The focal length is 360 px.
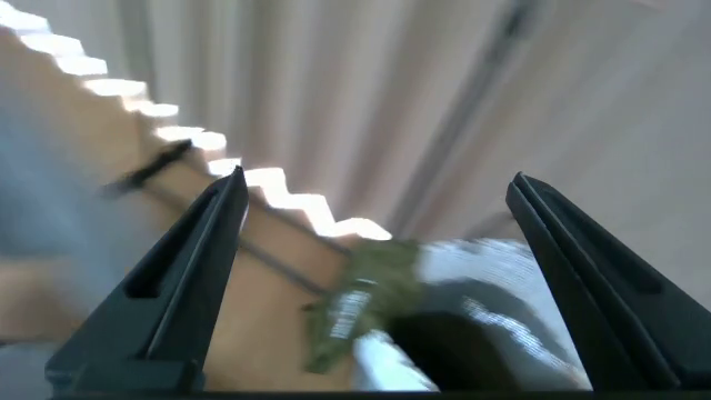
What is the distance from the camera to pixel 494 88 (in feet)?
2.372

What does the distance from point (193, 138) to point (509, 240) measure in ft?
3.173

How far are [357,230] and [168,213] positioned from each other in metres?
0.547

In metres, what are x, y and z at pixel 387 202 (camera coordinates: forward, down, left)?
(1.067, -0.001, -0.097)

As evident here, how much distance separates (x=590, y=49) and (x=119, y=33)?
3.725ft

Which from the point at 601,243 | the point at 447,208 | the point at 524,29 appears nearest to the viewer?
the point at 601,243

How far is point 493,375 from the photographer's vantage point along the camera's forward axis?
841mm

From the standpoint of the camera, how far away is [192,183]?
1089 millimetres

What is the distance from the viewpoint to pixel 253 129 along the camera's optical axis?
105.0 cm

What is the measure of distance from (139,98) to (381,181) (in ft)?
2.693

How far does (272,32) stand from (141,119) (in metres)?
0.638

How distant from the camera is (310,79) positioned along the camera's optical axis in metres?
0.878

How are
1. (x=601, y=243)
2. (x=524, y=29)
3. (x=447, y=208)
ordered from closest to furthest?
(x=601, y=243) → (x=524, y=29) → (x=447, y=208)

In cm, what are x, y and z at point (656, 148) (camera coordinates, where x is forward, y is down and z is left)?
(68.3, -10.5, -57.5)

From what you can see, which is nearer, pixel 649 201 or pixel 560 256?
pixel 560 256

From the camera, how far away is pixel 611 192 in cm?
77.5

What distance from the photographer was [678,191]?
0.720m

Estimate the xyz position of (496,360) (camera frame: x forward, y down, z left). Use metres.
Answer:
(0.863, 0.376, -0.339)

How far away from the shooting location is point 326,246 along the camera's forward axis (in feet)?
3.534

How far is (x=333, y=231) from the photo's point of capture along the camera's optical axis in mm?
1119

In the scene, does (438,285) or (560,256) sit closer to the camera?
(560,256)

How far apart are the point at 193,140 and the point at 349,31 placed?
66.4 cm
